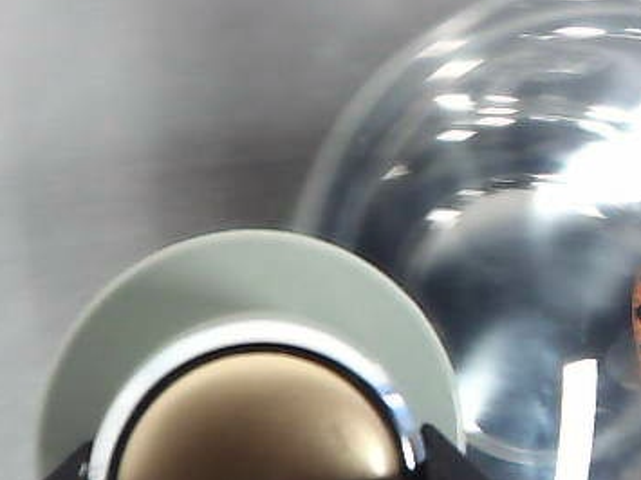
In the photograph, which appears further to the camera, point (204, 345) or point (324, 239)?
point (324, 239)

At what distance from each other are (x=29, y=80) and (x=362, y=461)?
393 mm

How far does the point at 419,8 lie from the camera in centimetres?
46.7

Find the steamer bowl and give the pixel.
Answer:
[575, 296]

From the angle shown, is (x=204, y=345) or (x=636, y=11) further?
(x=636, y=11)

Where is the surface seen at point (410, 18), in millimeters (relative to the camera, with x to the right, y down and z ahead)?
(50, -123, 465)

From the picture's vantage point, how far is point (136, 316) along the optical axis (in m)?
0.120

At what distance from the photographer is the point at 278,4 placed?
1.512ft

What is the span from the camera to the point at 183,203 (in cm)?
43.6

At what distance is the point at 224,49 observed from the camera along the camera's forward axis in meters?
0.454

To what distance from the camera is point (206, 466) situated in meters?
0.102

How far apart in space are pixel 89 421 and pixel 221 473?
26 millimetres

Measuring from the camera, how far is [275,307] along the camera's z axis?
4.64 inches

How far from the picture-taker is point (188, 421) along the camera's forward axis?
0.102 meters

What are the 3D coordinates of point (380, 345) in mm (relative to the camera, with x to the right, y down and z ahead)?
(9, 16, 124)

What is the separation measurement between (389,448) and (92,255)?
0.347 metres

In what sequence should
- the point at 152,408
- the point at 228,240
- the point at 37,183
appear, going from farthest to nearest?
1. the point at 37,183
2. the point at 228,240
3. the point at 152,408

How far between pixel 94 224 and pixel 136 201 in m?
0.025
